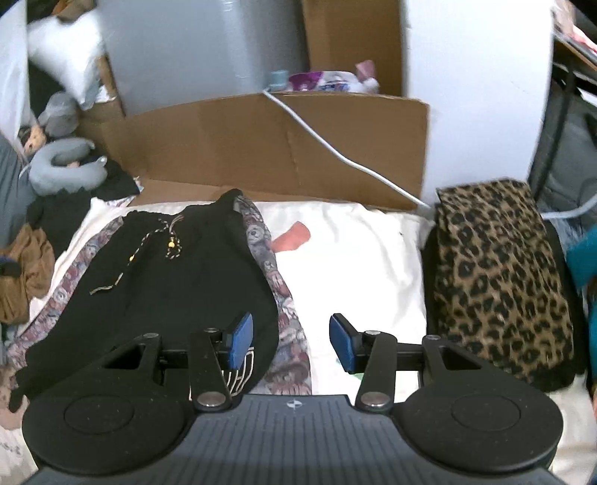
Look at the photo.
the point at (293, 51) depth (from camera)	65.8cm.
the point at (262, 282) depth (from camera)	37.5cm.
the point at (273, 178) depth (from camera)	59.1cm.
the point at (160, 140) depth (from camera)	66.5cm.
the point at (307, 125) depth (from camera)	45.4cm.
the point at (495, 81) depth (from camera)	28.7cm.
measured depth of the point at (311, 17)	56.6cm.
